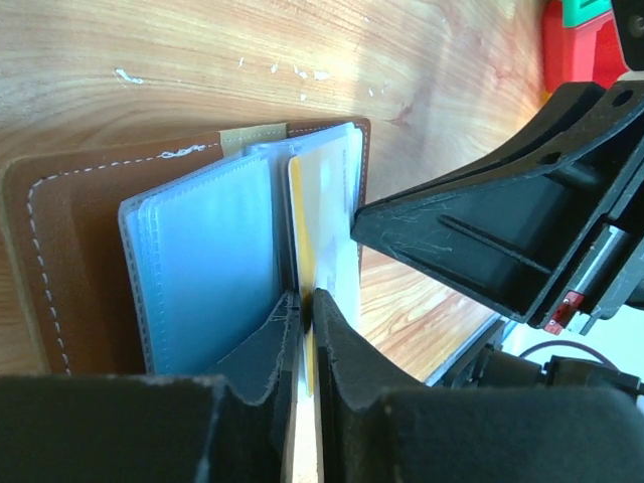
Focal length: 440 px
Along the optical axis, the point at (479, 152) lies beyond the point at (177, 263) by 24.2cm.
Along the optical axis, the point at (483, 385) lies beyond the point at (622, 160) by 29.5cm.
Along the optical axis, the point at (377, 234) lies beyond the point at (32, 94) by 9.1cm.
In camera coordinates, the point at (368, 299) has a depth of 24.0cm.
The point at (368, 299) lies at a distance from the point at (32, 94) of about 18.6cm.
